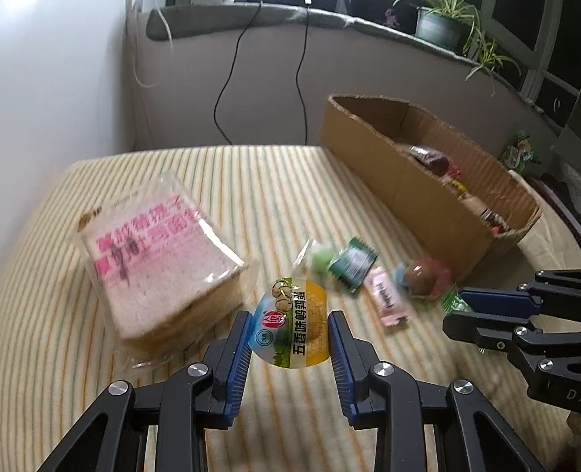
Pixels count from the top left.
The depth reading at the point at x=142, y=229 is 14.5cm.
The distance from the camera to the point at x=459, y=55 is 51.5cm.
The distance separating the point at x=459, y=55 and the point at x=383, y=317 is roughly 77.5cm.
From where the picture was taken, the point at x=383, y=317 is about 16.8cm away.
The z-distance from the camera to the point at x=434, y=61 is 51.7cm.
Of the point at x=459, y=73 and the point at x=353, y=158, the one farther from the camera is the point at x=459, y=73.
